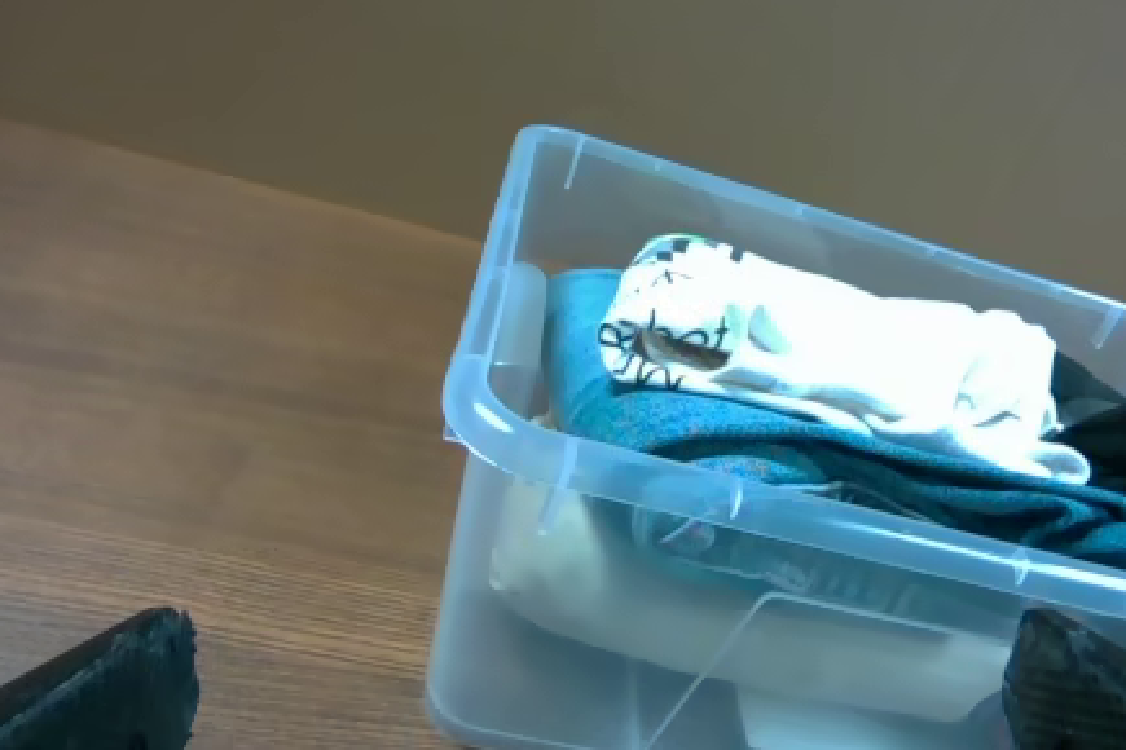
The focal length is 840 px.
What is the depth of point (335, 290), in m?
0.492
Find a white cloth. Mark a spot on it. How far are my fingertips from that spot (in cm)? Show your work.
Where the fingertips would meet: pixel (601, 651), depth: about 9.5 cm
White cloth: pixel (920, 373), depth: about 26.4 cm
Ahead = object depth - fingertip depth = 26.4 - 9.5 = 16.9 cm
Right of the fingertips: about 9.8 cm
Down from the fingertips: about -2.7 cm
Distance = sqrt(ahead^2 + right^2 + down^2) = sqrt(16.9^2 + 9.8^2 + (-2.7)^2) = 19.7 cm
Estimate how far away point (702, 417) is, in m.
0.236
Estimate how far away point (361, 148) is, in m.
0.568
